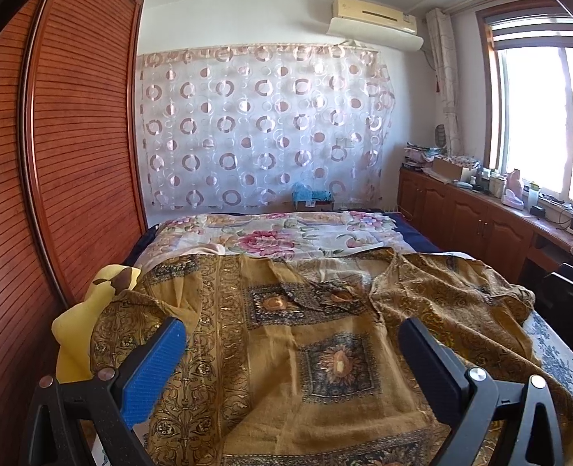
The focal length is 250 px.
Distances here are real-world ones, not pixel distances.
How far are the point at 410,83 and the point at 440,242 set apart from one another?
142.5 cm

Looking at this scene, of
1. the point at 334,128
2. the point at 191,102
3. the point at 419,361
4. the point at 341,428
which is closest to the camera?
the point at 419,361

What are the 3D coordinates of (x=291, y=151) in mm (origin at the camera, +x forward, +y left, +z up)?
(1954, -34, 648)

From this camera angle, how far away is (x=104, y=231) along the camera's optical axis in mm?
791

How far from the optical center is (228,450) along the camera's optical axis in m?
0.139

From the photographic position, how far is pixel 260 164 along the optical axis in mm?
1961

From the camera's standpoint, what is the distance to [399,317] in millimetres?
295

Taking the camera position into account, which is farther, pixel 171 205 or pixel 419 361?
pixel 171 205

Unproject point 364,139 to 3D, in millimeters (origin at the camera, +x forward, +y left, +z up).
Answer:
(1951, -637, 787)

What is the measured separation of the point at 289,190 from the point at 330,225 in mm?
849

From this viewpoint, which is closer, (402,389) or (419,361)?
(419,361)

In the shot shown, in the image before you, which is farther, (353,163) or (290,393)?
(353,163)

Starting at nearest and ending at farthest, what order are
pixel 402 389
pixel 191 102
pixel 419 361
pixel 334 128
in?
pixel 419 361 → pixel 402 389 → pixel 191 102 → pixel 334 128

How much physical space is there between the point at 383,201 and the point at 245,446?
228.0 centimetres

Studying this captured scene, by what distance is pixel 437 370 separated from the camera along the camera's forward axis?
0.211 ft

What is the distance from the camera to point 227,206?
2.049m

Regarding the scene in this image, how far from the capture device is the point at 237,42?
5.138 ft

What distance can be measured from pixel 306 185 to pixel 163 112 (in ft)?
4.362

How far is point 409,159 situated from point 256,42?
63.37 inches

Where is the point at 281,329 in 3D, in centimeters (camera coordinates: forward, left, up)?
(29.5, 0.6, -11.7)

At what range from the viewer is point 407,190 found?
2.018 metres

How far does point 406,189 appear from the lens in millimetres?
2030

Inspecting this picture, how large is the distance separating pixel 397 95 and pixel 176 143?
74.28 inches
